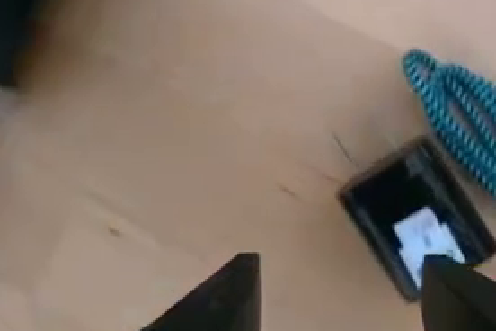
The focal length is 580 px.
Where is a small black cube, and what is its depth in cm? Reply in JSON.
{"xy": [419, 222], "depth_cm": 17.3}
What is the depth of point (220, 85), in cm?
19.5
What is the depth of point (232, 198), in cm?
19.8
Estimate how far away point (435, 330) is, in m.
0.094
